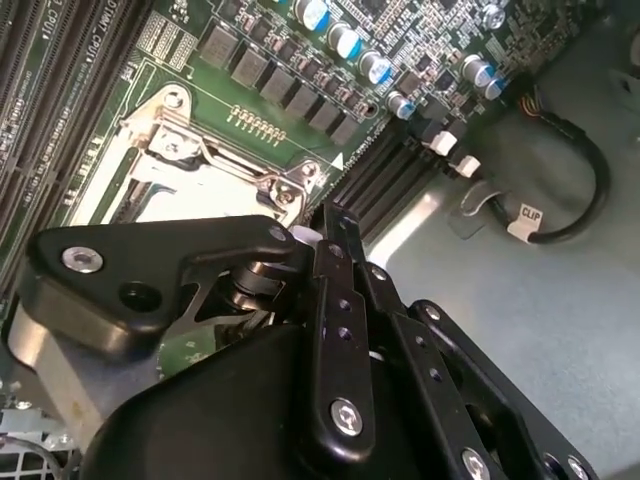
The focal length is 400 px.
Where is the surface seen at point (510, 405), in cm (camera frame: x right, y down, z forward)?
(4.3, 3.7, 8.8)

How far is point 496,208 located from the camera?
0.165 metres

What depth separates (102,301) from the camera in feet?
0.206

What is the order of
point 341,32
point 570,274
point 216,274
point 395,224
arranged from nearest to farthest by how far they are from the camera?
point 216,274
point 341,32
point 570,274
point 395,224

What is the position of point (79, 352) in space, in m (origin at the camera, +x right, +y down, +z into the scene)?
(-0.039, 0.018, 0.064)

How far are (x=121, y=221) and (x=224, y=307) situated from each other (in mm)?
64

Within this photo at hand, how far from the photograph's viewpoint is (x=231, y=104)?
0.128m

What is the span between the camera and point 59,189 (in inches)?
5.05

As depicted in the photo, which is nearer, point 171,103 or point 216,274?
point 216,274

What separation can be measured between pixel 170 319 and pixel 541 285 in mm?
134

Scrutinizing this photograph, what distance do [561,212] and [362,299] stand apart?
0.094m

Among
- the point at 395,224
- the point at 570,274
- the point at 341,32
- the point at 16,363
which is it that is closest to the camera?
the point at 16,363

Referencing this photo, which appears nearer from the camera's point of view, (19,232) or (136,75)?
(136,75)

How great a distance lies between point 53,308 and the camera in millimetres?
63

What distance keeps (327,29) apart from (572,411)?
146 millimetres

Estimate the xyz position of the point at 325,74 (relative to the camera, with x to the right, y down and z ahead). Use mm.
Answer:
(2, -55, 131)

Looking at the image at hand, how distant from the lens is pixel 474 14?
0.135m

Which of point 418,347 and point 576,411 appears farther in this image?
point 576,411

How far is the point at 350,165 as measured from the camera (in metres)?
0.163

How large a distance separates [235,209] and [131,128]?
4.5cm

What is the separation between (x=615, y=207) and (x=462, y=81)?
70 millimetres

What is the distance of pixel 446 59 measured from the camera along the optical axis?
143mm

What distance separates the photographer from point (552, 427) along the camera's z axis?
8.7cm
